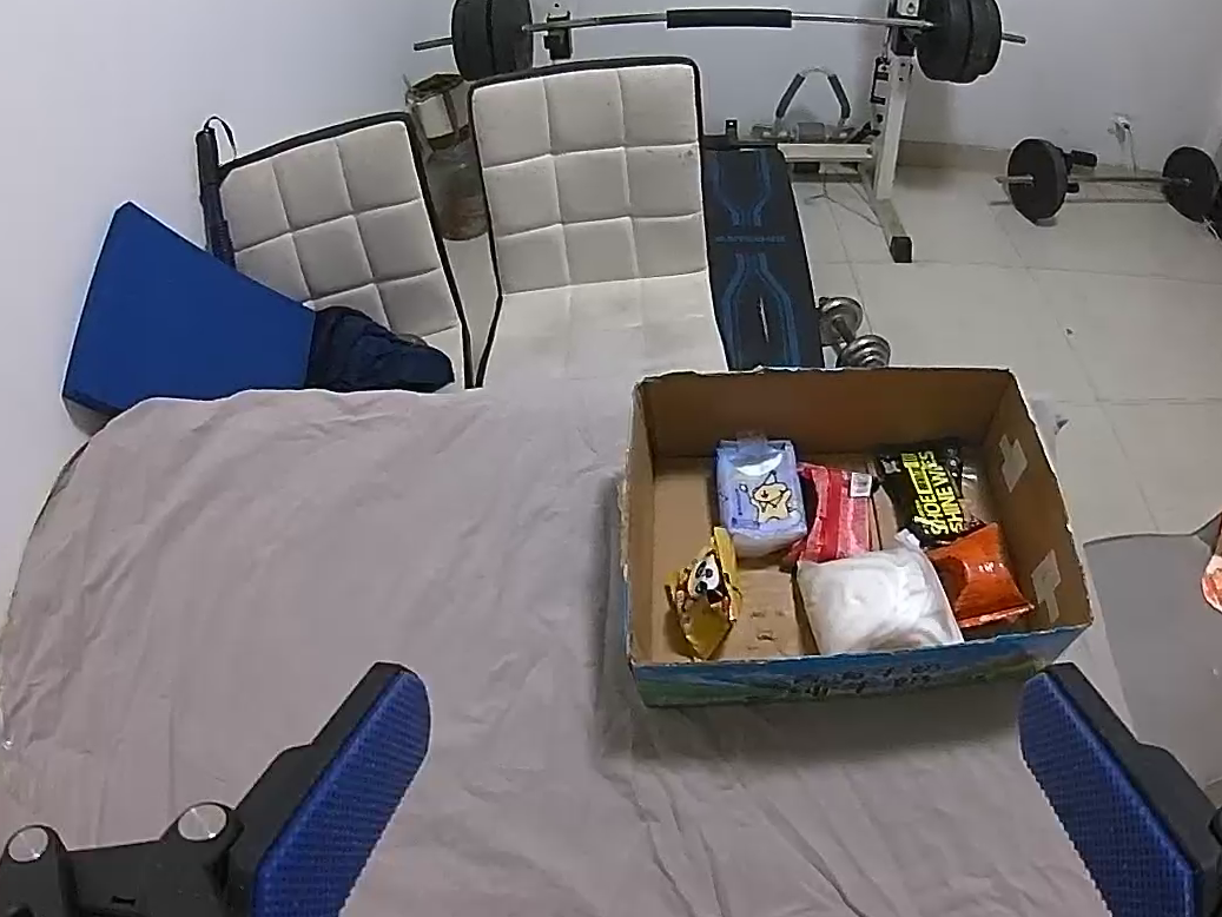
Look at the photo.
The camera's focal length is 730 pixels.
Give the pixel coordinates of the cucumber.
not visible
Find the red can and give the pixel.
not visible
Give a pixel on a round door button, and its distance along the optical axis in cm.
no round door button in this image
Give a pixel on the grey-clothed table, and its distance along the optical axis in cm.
339,576, 60.5 cm
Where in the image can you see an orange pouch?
982,582
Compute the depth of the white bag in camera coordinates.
53.4 cm
